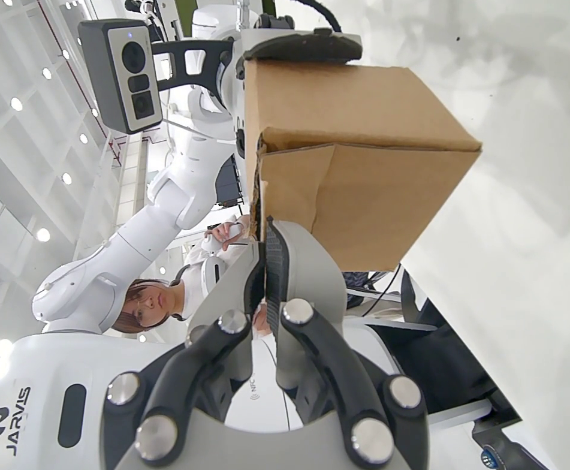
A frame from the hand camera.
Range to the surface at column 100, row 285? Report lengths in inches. about 19.3 inches
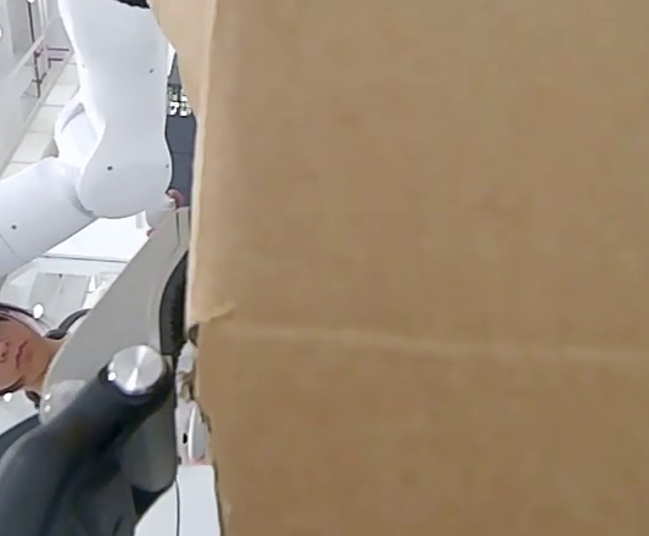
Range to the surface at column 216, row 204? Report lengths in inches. about 2.6 inches
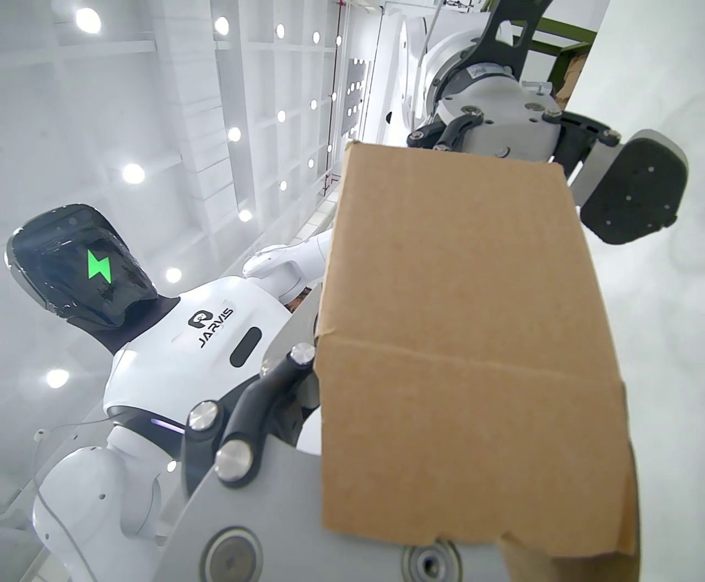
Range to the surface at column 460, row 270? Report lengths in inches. about 2.7 inches
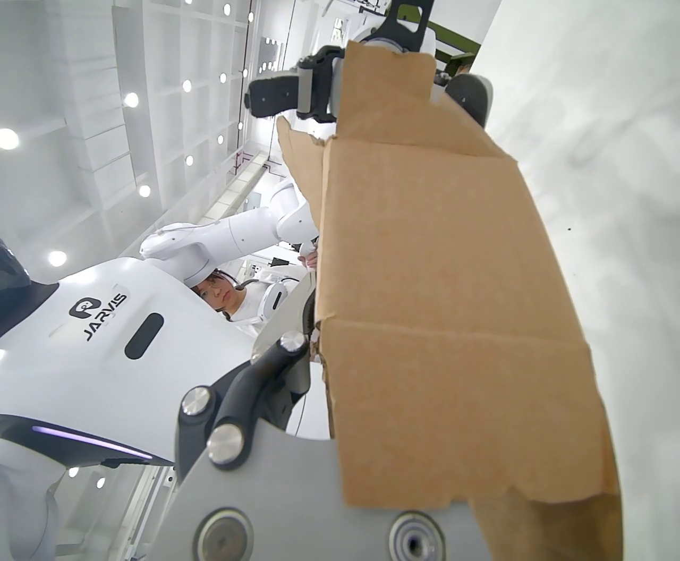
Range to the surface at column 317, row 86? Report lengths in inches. about 6.7 inches
